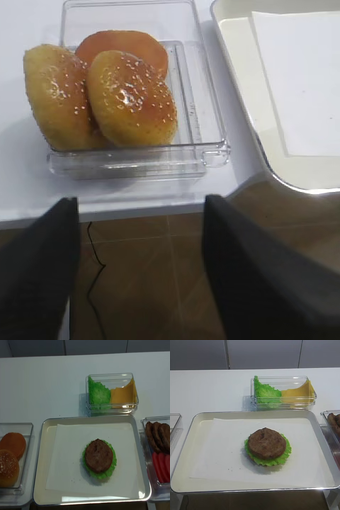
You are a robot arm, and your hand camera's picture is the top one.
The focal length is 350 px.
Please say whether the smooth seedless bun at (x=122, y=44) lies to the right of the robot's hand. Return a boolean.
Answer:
False
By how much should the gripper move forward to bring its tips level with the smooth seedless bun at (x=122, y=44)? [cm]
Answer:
~27.0 cm.
